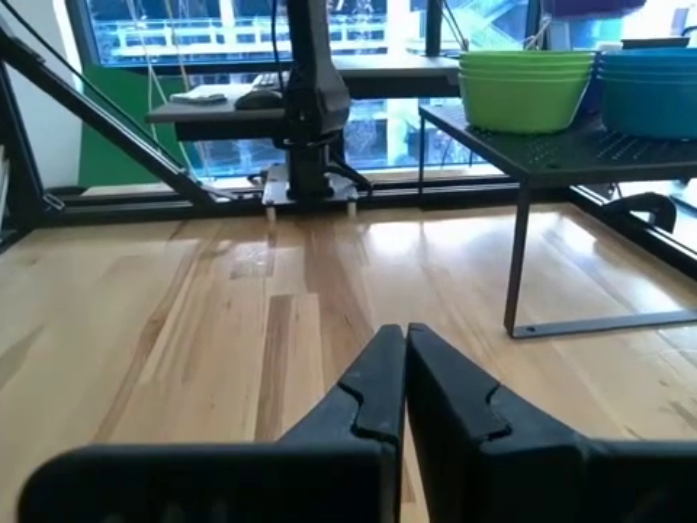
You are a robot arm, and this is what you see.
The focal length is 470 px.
[request] Does the green bowl seen at (x=510, y=106) measure wider than 6.3 cm across?
a: No
b: Yes
[reply] a
[request] Roughly how long would you say the green bowl seen at (x=510, y=106) is?
a: 4.8 cm
b: 10.1 cm
[reply] b
[request] What is the true 3D distance from the blue bowl seen at (x=652, y=109) to the green bowl seen at (x=510, y=106)?
a: 5.3 cm
b: 11.2 cm
[reply] b
